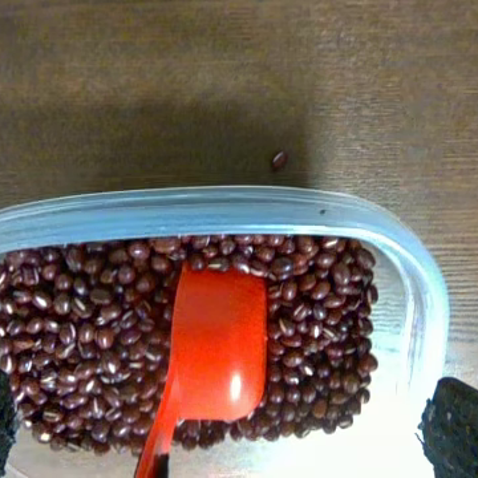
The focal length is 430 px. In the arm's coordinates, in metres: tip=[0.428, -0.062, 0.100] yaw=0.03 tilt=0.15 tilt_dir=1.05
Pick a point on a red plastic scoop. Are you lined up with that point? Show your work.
Red plastic scoop: at (217, 365)
Spot straight below the gripper: (215, 303)
Gap right in the image: about -0.001 m
Gap up in the image: about -0.018 m
Image right, in the arm's axes = (cos(yaw), sin(yaw)) = (cos(0.03), sin(0.03)) = (1.000, 0.030)
Image up, in the arm's axes = (-sin(yaw), cos(yaw)) = (-0.030, 1.000)
Move = gap right * image right + gap up * image up = -0.001 * (1.000, 0.030) + (-0.018) * (-0.030, 1.000) = (0.000, -0.018) m
Goal = tip + move = (0.428, -0.062) + (0.000, -0.018) = (0.428, -0.080) m
Distance to move = sqrt(0.000^2 + (-0.018)^2) = 0.018 m
Lined up (within 0.02 m)? 0.018 < 0.02, so yes
